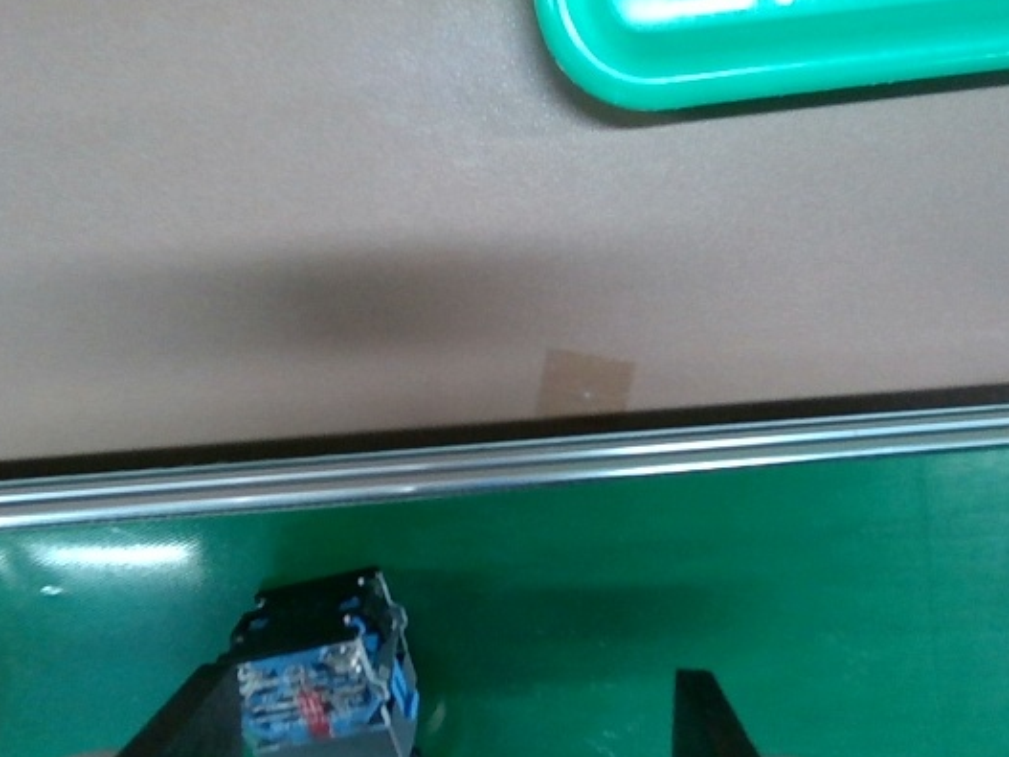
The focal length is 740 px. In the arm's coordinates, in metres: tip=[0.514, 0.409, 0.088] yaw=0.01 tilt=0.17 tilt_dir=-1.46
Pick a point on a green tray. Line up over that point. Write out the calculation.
Green tray: at (650, 31)
Spot straight below the gripper: (466, 622)
Gap right in the image ≈ 0.052 m
Gap up in the image ≈ 0.148 m
Image right, in the arm's axes = (cos(yaw), sin(yaw)) = (cos(0.01), sin(0.01)) = (1.000, 0.010)
Image up, in the arm's axes = (-sin(yaw), cos(yaw)) = (-0.010, 1.000)
Move = gap right × image right + gap up × image up = 0.052 × (1.000, 0.010) + 0.148 × (-0.010, 1.000) = (0.051, 0.149) m
New position = tip + move = (0.514, 0.409) + (0.051, 0.149) = (0.565, 0.558) m
Length of the move = √(0.051² + 0.149²) = 0.157 m
Already lined up (within 0.02 m)? 0.157 ≥ 0.02, so no
